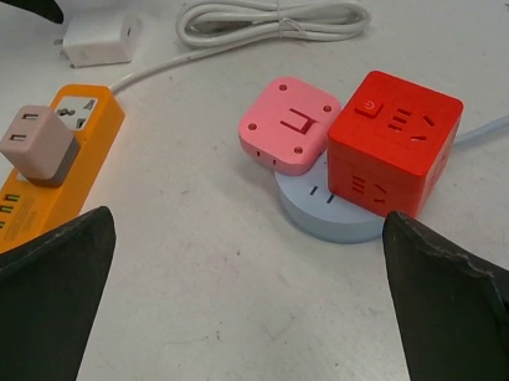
Is the red cube located at (392, 135) the wrong answer to 'which is more to the left in this image, the red cube located at (392, 135) or the white plug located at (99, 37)?'
Answer:
Yes.
Pushed sideways the long way to the frame's border, which border does the red cube located at (392, 135) hit, left or right?
Answer:
Left.
If a crop mistakenly cut the white plug out of the photo, which half was removed, left or right?
Answer:
Left.
Suppose the red cube located at (392, 135) and the white plug traded spots. Would the red cube located at (392, 135) then be nearer the camera than the white plug?
Answer:
No.
